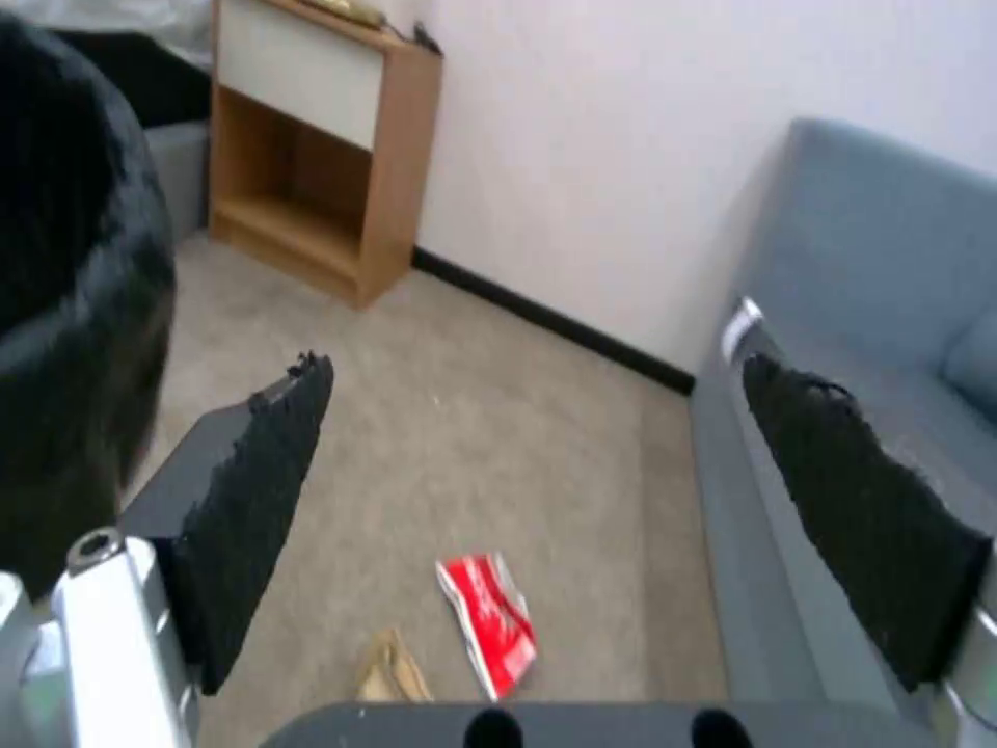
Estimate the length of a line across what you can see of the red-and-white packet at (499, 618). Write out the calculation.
Physical size ≈ 8.8 cm
Edge pixels: (462, 633), (527, 607)
Size in the image = √((527 − 462)² + (633 − 607)²) = 70 px
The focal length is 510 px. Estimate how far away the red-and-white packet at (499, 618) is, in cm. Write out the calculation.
Distance from the camera = focal length × physical size / size in the image = 510 × 8.8 / 70 = 64.1 cm
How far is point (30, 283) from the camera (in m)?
0.343
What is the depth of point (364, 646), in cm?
58.9
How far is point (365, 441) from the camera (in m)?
0.854
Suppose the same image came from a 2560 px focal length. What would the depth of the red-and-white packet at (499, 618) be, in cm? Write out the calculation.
Distance from the camera = focal length × physical size / size in the image = 2560 × 8.8 / 70 = 321.8 cm
